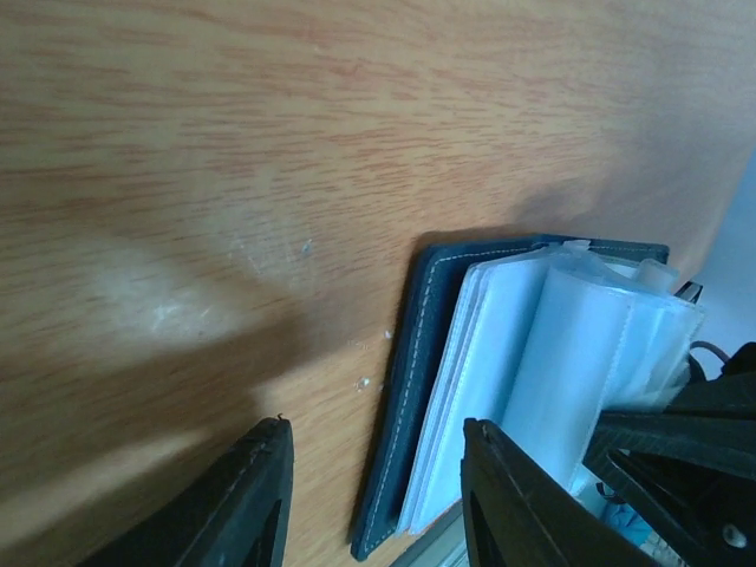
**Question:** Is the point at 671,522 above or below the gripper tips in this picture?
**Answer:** The point at 671,522 appears below the gripper tips in the picture.

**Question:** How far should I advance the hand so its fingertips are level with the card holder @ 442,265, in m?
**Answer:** Close to 0.035m.

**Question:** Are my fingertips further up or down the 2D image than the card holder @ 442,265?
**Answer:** The fingertips are further down in the 2D image.

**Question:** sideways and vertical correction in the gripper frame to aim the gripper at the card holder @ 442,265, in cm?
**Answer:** Go 1.6cm right and 2.5cm up.

